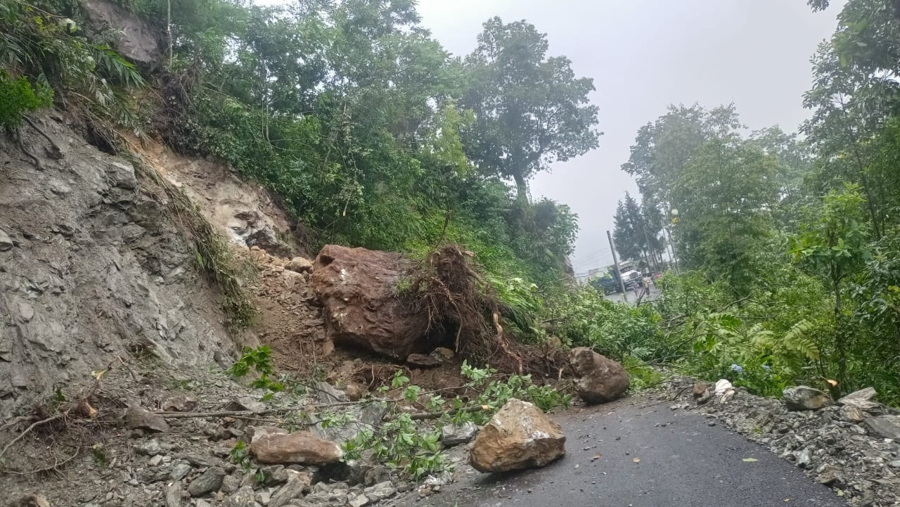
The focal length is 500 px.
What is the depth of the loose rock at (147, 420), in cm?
377.1
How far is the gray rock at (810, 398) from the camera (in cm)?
318.0
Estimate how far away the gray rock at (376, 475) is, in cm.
380.5
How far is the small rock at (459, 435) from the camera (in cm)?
474.6
